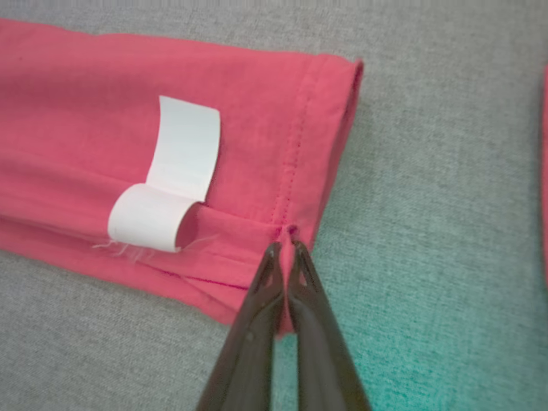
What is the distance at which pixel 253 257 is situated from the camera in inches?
4.19

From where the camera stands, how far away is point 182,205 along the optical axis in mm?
103

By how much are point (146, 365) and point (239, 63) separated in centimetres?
12.7

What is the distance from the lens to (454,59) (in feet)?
0.408

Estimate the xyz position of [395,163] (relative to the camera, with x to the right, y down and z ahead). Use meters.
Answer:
(0.049, -0.017, 0.114)

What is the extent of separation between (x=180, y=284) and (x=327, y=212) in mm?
65

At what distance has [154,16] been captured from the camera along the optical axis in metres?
0.160

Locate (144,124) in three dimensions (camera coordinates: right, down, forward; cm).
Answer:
(-5.5, -3.4, 12.4)

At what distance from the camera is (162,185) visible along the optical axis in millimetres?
116

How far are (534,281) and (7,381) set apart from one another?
0.224m

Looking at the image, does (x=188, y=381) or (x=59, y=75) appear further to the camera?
(x=59, y=75)

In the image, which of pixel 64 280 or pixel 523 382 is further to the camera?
pixel 64 280

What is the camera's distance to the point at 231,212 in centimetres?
11.3

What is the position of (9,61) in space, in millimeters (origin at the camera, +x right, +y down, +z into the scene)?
(-123, -67, 134)

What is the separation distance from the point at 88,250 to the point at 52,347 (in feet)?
0.152

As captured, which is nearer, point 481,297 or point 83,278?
point 481,297

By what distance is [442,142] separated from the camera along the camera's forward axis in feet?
0.373

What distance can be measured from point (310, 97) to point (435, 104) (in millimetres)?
55

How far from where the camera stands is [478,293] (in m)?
0.096

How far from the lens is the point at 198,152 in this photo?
117mm

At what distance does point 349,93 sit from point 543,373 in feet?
0.395
